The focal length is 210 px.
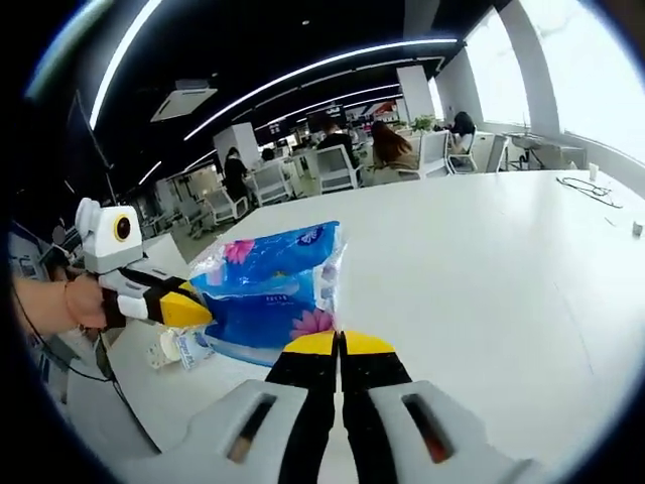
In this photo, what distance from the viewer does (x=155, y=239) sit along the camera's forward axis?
1.764 meters

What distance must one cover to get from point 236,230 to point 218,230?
352.4 cm

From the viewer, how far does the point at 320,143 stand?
2.438 metres

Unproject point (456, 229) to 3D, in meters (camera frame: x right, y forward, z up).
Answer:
(0.322, 0.493, 0.017)

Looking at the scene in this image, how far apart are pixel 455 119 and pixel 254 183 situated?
2.907m

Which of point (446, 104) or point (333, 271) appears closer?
point (333, 271)

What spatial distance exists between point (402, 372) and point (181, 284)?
206 millimetres

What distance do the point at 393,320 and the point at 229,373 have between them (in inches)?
11.93

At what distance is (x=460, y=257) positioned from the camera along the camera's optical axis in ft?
1.300

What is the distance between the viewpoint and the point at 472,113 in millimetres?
3266

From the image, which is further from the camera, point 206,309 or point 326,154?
point 326,154

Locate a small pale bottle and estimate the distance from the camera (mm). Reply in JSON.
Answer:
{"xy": [172, 346], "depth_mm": 313}

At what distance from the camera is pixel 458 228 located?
493mm

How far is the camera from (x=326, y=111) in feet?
9.918

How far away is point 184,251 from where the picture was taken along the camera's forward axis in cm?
344.8

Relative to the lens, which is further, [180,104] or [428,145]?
[180,104]

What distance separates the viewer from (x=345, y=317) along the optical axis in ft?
1.168

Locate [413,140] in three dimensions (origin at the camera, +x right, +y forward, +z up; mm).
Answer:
(870, 2027, 1034)
